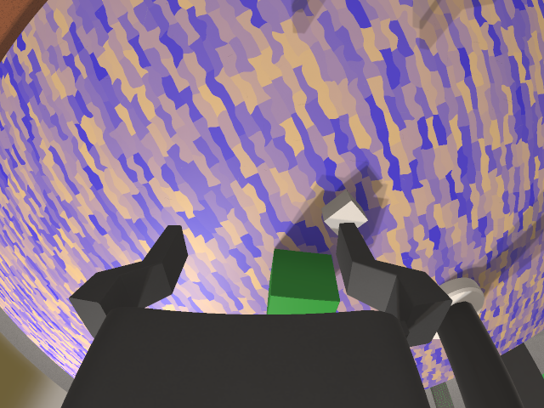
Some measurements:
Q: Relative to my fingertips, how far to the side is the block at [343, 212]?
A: 5.9 centimetres to the right
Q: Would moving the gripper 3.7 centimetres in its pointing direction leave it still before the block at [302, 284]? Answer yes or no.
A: yes
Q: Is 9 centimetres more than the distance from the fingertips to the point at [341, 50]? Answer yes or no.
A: no
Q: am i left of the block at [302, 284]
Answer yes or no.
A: yes
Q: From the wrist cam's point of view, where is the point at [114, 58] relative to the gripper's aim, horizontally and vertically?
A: 12.2 centimetres to the left, 9.8 centimetres up
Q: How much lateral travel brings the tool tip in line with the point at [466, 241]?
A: 20.3 centimetres to the right
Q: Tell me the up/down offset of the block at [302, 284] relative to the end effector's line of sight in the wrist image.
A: 7.6 centimetres down
